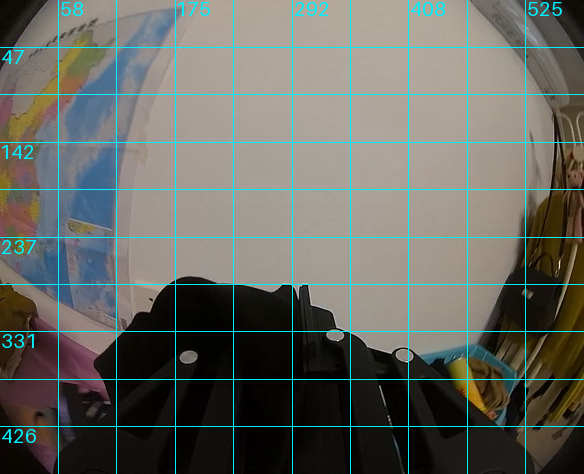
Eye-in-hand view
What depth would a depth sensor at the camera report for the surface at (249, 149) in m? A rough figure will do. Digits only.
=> 0.30
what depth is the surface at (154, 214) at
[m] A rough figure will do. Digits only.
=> 0.29
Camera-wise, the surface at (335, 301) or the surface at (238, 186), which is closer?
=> surface at (238, 186)
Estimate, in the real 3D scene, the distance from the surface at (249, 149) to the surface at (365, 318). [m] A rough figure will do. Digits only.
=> 0.35
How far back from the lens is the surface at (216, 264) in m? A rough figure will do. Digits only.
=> 0.32
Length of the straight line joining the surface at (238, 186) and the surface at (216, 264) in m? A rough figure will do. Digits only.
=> 0.12
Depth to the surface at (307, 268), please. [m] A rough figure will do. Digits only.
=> 0.34
